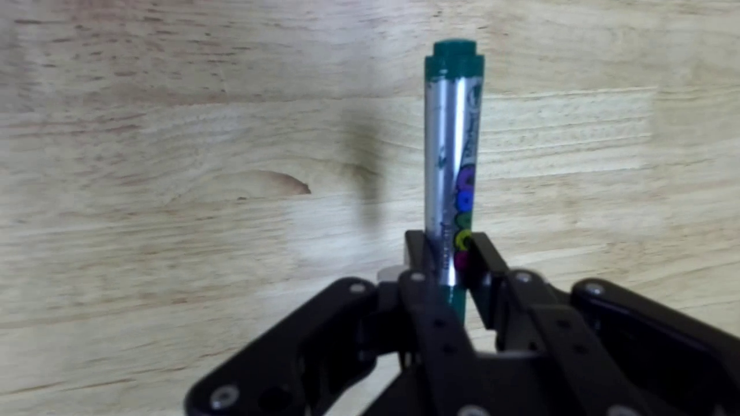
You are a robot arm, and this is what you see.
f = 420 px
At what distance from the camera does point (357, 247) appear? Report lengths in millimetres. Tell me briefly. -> Close to 251 mm.
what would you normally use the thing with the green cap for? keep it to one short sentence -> it's used for writing or drawing.
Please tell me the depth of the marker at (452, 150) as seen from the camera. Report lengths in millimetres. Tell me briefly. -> 150 mm or so.
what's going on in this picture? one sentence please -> a black robotic gripper is holding a silver marker with a green cap above a light wooden surface.
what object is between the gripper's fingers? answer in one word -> marker
